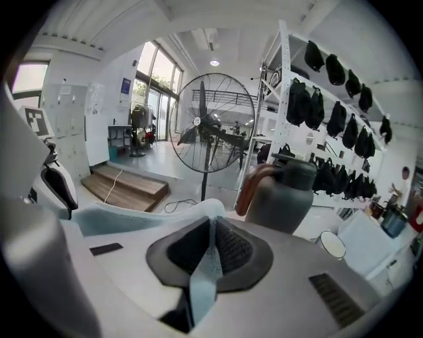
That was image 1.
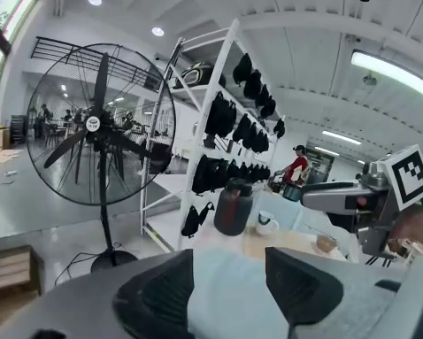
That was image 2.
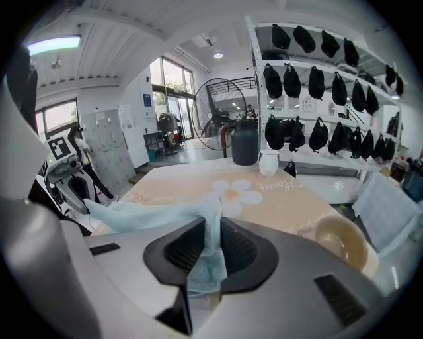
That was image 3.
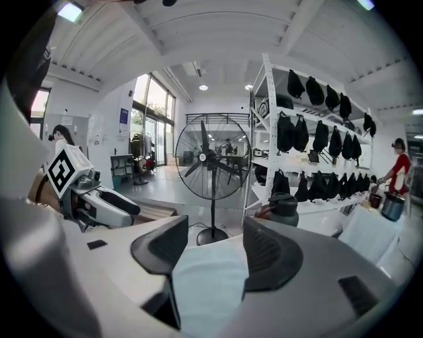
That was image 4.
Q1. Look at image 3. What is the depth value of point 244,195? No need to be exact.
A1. 1 ft.

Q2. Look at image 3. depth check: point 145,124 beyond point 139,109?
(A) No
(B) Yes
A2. B

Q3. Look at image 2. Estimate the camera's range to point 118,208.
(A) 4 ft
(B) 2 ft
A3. A

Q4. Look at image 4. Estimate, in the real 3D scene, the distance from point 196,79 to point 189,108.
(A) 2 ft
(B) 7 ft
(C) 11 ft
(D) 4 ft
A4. B

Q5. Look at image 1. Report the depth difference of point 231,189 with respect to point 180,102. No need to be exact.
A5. 2 ft.

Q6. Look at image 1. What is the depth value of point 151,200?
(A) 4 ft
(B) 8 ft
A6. A

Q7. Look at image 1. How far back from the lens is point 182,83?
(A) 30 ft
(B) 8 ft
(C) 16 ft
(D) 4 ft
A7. C

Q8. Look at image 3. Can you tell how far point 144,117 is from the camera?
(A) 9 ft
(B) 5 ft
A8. A

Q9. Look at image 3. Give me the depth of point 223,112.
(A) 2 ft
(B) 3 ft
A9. B

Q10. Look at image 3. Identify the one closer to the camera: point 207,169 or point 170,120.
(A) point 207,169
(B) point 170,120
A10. A

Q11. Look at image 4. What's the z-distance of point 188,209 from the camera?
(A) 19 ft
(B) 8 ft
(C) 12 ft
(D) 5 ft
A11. D

